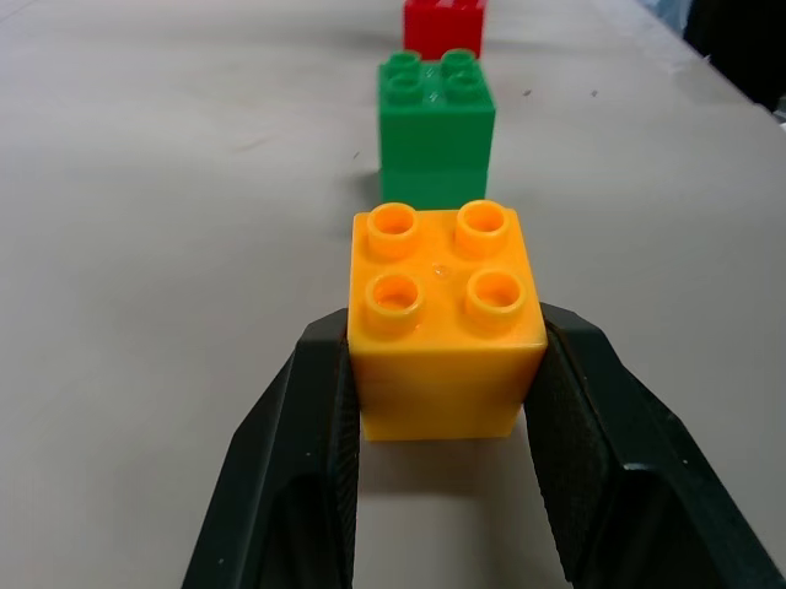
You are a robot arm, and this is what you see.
To fit around the small orange studded plastic cube seen at 446,336, the fingers should spread 3.1 centimetres.
The z-distance from the camera to the green cube seen at 437,109 is 12.1 centimetres.
